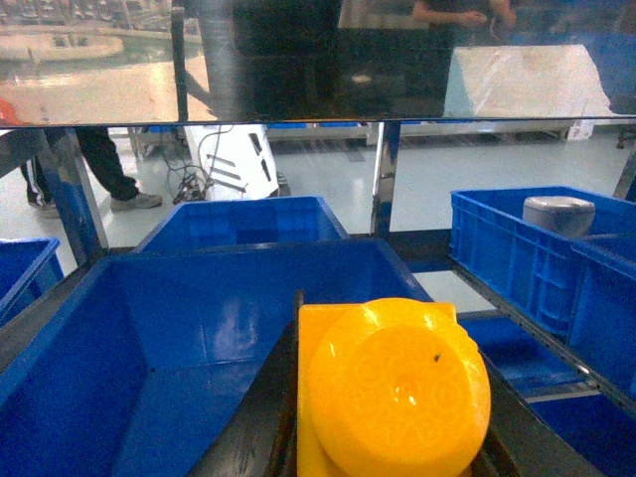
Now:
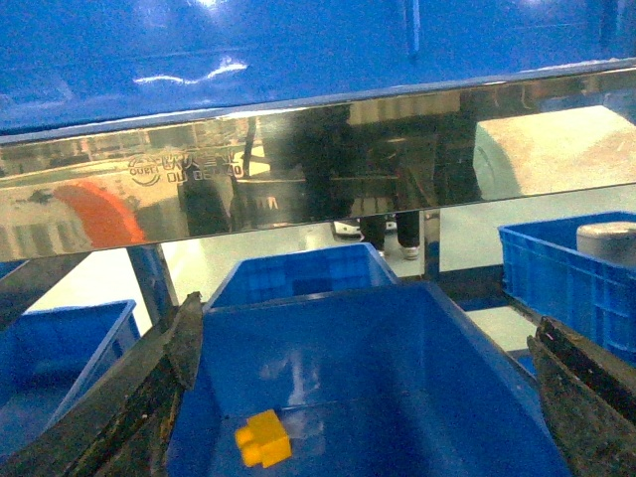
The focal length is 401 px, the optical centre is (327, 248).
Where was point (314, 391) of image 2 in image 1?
[250, 345]
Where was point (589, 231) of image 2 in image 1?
[536, 202]
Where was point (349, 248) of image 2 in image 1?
[298, 200]
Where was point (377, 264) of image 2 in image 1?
[327, 218]
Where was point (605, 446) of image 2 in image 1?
on the gripper
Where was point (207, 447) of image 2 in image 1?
[129, 400]
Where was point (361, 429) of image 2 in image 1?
hidden
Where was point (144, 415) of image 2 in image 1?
on the gripper
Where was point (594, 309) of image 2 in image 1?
[533, 278]
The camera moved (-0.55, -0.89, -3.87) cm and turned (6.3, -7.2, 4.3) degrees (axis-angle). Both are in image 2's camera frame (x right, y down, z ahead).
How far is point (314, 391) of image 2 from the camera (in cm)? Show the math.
Match in image 1: (250, 345)
Lens distortion: small
Without the rotation = (250, 345) rotated by (-6.3, 7.2, -4.3) degrees = (309, 395)
Parallax in x = 309 − 314 = -5 px, too small to triangulate
Depth ≈ 60.8 cm
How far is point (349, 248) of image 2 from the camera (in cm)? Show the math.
Match in image 1: (298, 200)
Lens distortion: small
Without the rotation = (298, 200) rotated by (-6.3, 7.2, -4.3) degrees = (347, 245)
Parallax in y = 245 − 248 = -3 px, too small to triangulate
Depth ≈ 97.9 cm
